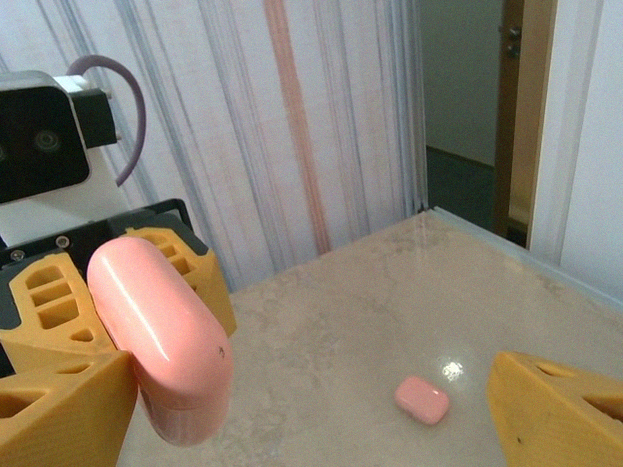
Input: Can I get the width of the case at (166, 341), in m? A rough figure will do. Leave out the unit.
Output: 0.02
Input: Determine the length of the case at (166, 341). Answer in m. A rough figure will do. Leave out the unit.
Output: 0.06
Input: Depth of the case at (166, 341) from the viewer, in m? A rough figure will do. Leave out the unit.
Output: 0.09
